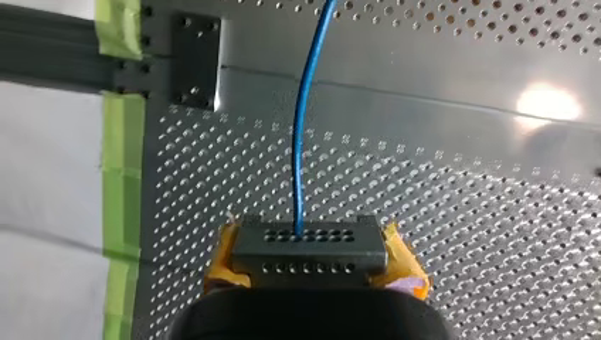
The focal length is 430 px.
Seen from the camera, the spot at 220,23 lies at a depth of 0.448 m.
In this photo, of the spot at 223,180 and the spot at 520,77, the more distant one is the spot at 223,180.
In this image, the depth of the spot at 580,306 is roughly 0.479 m.
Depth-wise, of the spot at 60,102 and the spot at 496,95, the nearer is the spot at 496,95.
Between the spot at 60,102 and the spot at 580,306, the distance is 0.642 m.
